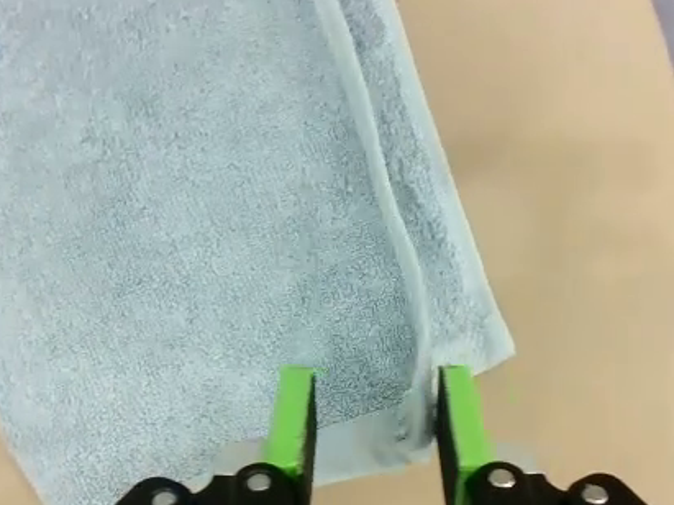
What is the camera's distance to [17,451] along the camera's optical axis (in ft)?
0.615

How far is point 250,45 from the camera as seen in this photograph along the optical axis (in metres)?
0.185

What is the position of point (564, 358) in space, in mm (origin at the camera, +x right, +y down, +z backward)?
(90, 42, -222)

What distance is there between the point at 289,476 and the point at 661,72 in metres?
0.215

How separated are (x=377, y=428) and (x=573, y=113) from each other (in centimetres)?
13.8

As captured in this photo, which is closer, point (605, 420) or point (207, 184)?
point (207, 184)

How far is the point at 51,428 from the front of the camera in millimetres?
189

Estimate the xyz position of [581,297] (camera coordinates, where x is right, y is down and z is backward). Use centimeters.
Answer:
(9.6, 1.8, -22.0)

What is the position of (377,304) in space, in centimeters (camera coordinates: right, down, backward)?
(1.4, 1.8, -20.4)

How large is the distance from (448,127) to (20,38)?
0.491ft

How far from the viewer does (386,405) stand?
209 millimetres

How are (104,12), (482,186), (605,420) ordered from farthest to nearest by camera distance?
(605,420) > (482,186) > (104,12)

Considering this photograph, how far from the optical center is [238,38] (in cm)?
18.4

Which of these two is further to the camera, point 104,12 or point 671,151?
point 671,151

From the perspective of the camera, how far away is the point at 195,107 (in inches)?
7.26

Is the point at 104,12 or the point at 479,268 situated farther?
the point at 479,268

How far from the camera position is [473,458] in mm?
108

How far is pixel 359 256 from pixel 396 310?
0.023 metres

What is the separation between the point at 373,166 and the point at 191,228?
0.063 metres

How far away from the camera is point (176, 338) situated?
193 mm

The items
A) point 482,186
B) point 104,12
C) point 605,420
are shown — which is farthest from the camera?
point 605,420

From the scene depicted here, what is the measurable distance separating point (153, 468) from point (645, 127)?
0.757 feet

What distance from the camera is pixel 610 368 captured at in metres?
0.228
